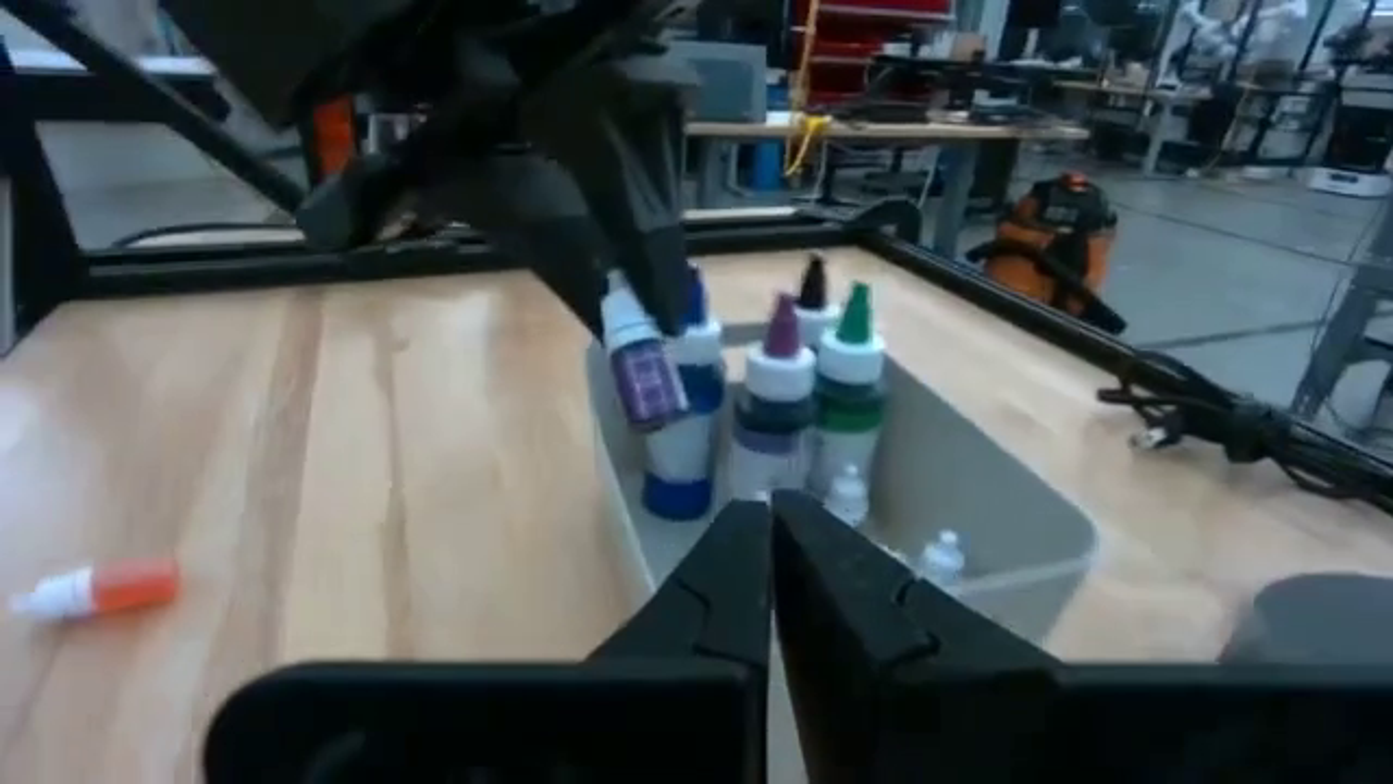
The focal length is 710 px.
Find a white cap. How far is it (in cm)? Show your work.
Pixel: (849, 360)
Endpoints: (819, 354), (884, 361)
Apparent size = √((884 - 819)² + (361 - 354)²) = 65 px
Physical size ≈ 2.6 cm
Distance from the camera = focal length × physical size / apparent size = 710 × 2.6 / 65 = 28.4 cm
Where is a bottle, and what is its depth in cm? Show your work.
Pixel: (640, 366)
Endpoints: (607, 284), (663, 424)
Apparent size = √((663 - 607)² + (424 - 284)²) = 151 px
Physical size ≈ 4.6 cm
Distance from the camera = focal length × physical size / apparent size = 710 × 4.6 / 151 = 21.6 cm
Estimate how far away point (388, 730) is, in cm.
3.5
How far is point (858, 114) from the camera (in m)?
2.531
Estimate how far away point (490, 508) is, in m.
0.343
